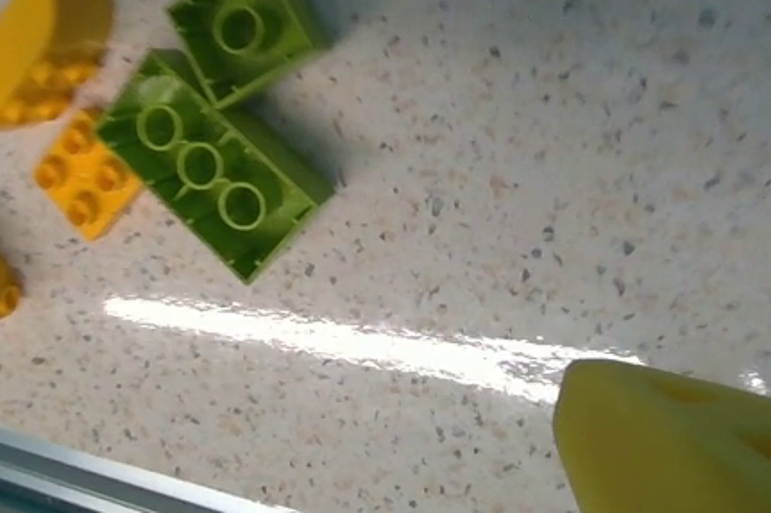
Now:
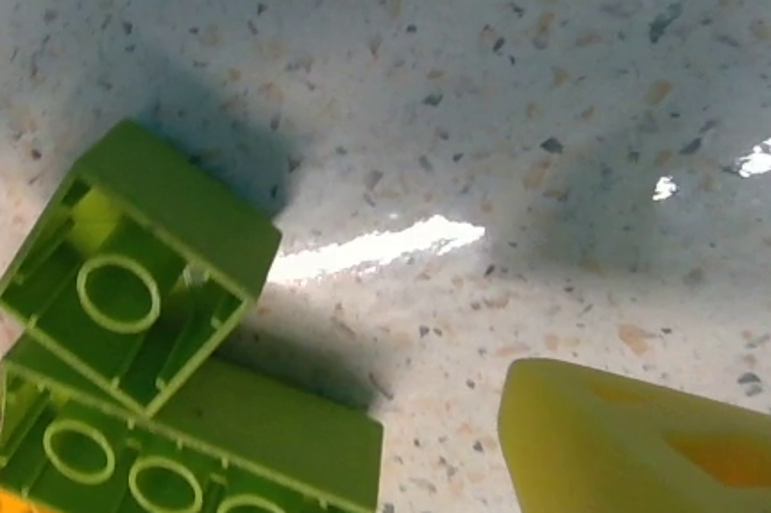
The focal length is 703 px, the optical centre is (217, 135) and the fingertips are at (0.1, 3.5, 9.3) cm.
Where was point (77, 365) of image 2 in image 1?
[193, 63]
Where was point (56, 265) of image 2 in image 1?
[210, 5]
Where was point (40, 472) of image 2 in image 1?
[127, 136]
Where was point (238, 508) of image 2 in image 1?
[239, 189]
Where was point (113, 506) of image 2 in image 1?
[160, 172]
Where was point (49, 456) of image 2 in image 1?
[137, 127]
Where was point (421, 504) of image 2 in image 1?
[332, 270]
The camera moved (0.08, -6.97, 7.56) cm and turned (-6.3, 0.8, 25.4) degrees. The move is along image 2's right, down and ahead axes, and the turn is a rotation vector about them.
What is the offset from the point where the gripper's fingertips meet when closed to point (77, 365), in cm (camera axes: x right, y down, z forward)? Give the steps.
Match in image 1: (193, 63)
Lens distortion: small
Corrected for the turn = (193, 63) rotated by (6.3, -0.8, -25.4) degrees = (137, 6)
Disparity in y = 6 - 365 = -359 px
Pixels from centre = 6 - 135 = -129 px
Depth = (focal length · move down - pixels from centre · move ahead) / disparity = (703 · (-6.97) - (-129) · 7.56) / (-359) = (-4899.91 - (-975.24)) / (-359) = -3924.67 / (-359) = 10.9 cm
Right of the camera = (x - centre x) · depth / focal length = (77 - 217) · 10.9 / 703 = -2.2 cm
Down from the camera = (y - centre y) · depth / focal length = (365 - 135) · 10.9 / 703 = 3.6 cm
Offset = (right, down, depth) - fingertips = (-2.2, 3.6, 10.9) - (0.1, 3.5, 9.3) = (-2.3, 0.1, 1.6) cm
If I closed now, would that point be between the fingertips? maybe
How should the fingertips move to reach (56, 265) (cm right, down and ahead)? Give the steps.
Match in image 1: (210, 5)
Lens distortion: small
Corrected for the turn = (210, 5) rotated by (6.3, -0.8, -25.4) degrees = (126, -56)
Disparity in y = -56 - 265 = -321 px
Pixels from centre = -56 - 135 = -191 px
Depth = (focal length · move down - pixels from centre · move ahead) / disparity = (703 · (-6.97) - (-191) · 7.56) / (-321) = (-4899.91 - (-1443.96)) / (-321) = -3455.95 / (-321) = 10.8 cm
Right of the camera = (x - centre x) · depth / focal length = (56 - 217) · 10.8 / 703 = -2.5 cm
Down from the camera = (y - centre y) · depth / focal length = (265 - 135) · 10.8 / 703 = 2.0 cm
Offset = (right, down, depth) - fingertips = (-2.5, 2.0, 10.8) - (0.1, 3.5, 9.3) = (-2.6, -1.5, 1.5) cm
If I closed now, would that point be between the fingertips? no
